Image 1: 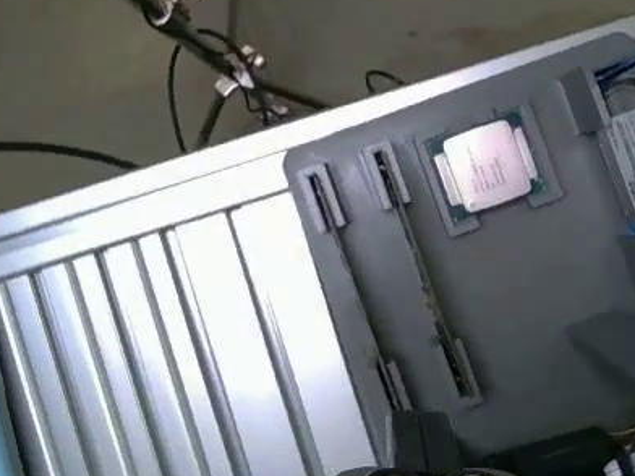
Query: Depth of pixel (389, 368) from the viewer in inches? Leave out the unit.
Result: 13.2
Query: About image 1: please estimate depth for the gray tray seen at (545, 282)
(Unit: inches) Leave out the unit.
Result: 13.6
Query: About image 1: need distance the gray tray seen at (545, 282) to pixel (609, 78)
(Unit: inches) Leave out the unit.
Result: 4.5
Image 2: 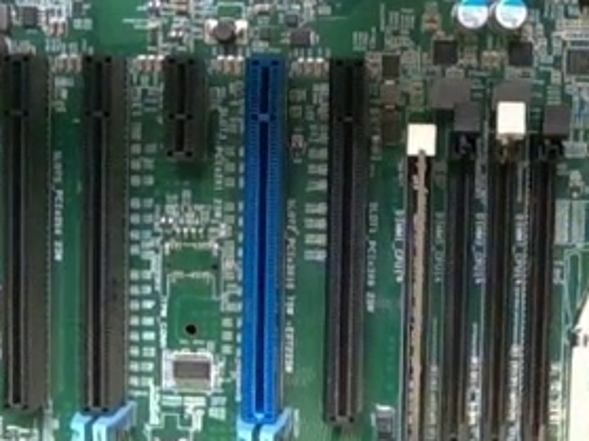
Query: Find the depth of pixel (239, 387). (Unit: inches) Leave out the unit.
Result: 8.7
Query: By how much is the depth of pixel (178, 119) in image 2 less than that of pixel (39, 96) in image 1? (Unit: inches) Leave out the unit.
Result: 41.5
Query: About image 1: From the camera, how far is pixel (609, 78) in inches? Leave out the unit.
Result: 11.7
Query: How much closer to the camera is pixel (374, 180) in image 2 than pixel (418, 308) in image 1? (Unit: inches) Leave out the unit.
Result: 5.5
